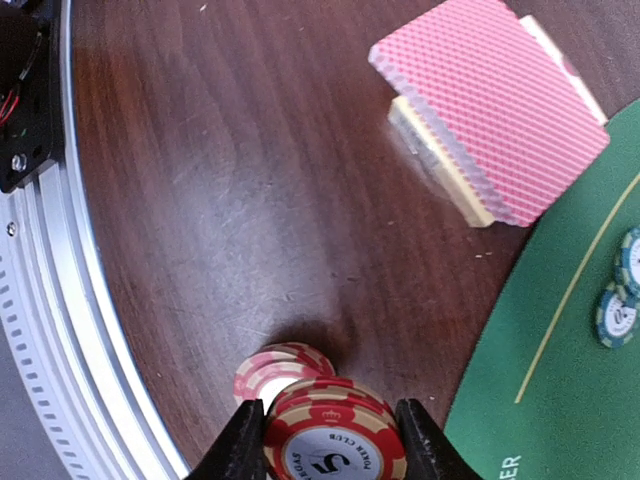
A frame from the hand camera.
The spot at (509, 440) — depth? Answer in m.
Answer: 0.144 m.
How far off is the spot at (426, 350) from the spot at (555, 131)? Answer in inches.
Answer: 4.4 in.
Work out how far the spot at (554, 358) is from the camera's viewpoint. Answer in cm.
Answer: 14.1 cm.
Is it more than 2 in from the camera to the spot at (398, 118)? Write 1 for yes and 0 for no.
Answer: 1
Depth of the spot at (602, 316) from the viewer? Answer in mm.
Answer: 135 mm.
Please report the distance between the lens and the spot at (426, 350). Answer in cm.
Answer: 14.9 cm.
